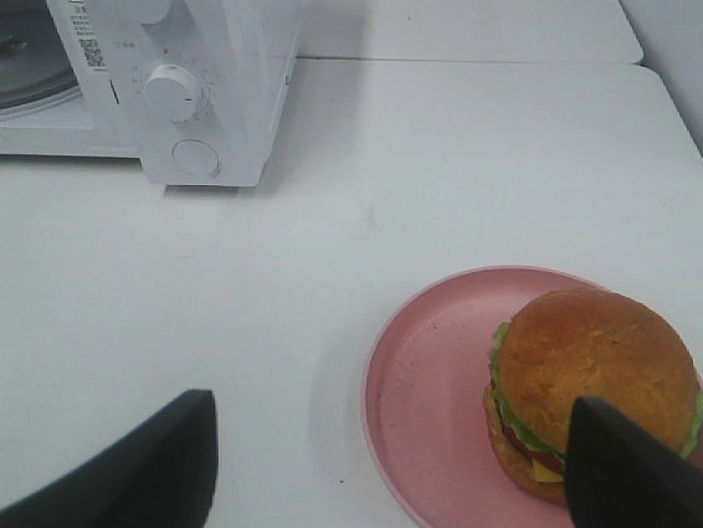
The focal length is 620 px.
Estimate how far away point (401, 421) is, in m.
0.38
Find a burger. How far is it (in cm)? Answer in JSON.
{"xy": [596, 374], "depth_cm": 28.2}
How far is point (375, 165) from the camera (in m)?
0.57
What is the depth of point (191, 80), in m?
0.44
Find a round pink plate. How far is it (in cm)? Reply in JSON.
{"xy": [421, 396], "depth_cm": 39.4}
